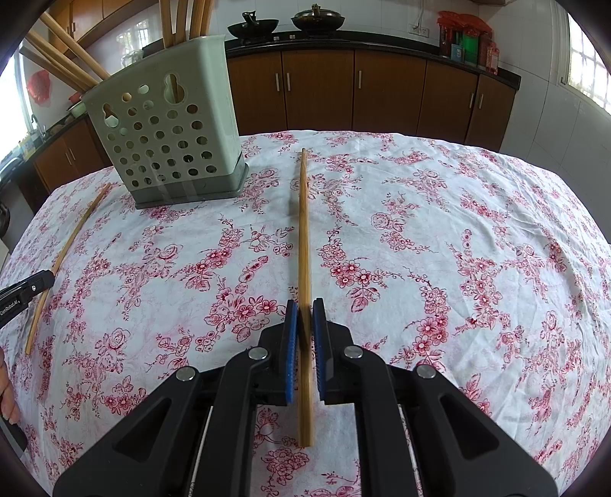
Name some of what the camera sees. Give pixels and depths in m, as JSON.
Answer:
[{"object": "green holder", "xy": [167, 126], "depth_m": 0.145}]

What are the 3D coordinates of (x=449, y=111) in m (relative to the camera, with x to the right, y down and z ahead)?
(0.875, -0.832, 1.053)

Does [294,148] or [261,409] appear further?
[294,148]

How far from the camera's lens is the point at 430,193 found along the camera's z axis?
20.2 centimetres

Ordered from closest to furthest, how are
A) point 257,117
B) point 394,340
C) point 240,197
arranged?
point 394,340, point 240,197, point 257,117

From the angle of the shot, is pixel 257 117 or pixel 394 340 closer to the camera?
pixel 394 340

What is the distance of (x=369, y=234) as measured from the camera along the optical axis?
16.9 cm

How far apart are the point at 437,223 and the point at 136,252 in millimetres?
257

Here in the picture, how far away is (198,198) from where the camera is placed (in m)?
0.203

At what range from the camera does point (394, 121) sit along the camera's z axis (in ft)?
3.818

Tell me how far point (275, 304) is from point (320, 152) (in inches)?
7.31

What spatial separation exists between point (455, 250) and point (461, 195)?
0.287 feet

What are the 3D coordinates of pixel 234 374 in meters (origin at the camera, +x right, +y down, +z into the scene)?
(-0.023, 0.041, 0.066)

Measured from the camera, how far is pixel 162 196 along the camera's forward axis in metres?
0.200

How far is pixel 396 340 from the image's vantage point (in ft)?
0.381

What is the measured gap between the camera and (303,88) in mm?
1049

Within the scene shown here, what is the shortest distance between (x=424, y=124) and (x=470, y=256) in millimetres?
1387

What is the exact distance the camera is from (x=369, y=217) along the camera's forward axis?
18.1 centimetres
